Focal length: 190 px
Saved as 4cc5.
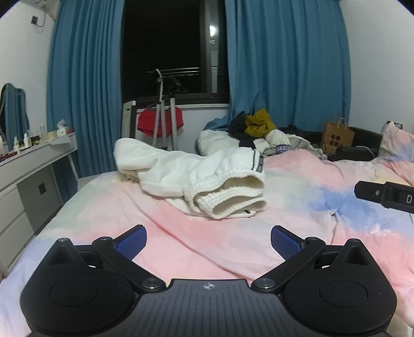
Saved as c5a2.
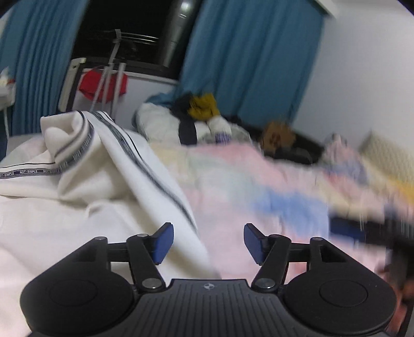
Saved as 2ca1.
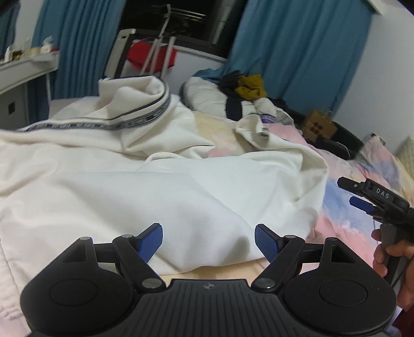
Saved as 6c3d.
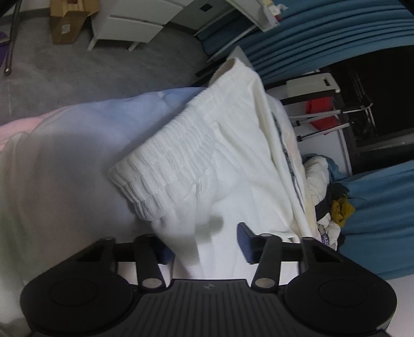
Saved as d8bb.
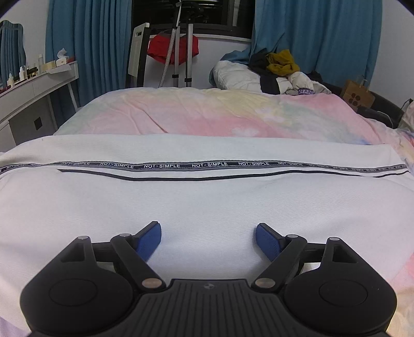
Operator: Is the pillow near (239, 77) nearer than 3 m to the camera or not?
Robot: Yep.
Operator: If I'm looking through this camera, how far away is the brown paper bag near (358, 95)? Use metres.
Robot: 1.19 m.
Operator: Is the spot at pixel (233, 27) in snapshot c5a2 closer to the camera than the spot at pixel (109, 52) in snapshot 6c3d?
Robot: Nope.
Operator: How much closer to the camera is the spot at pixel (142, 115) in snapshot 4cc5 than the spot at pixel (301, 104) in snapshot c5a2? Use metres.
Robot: 0.43 m.
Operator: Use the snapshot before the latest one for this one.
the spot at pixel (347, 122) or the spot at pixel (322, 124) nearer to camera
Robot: The spot at pixel (347, 122).
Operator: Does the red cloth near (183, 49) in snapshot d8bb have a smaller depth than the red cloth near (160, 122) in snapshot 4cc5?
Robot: Yep.
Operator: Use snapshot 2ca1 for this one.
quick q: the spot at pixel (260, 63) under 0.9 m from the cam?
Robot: Nope.
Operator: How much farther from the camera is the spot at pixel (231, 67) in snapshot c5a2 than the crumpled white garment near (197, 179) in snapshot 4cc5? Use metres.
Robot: 1.06 m.
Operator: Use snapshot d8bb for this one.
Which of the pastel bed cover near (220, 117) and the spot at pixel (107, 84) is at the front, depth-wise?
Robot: The pastel bed cover near (220, 117).
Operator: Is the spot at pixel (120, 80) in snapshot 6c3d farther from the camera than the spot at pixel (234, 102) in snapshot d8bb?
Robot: Yep.
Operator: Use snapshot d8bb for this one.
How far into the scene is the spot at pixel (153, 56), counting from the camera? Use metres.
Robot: 1.27 m.
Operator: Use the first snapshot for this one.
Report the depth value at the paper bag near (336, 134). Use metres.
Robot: 1.48 m.
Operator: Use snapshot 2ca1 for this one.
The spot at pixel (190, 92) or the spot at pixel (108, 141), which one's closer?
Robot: The spot at pixel (108, 141).
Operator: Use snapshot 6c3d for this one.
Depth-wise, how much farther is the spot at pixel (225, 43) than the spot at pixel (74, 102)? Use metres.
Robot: 0.80 m.
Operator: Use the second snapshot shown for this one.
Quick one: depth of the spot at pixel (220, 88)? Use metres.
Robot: 1.61 m.
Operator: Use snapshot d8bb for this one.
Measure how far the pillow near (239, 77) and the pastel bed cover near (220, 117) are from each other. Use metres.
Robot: 0.86 m.
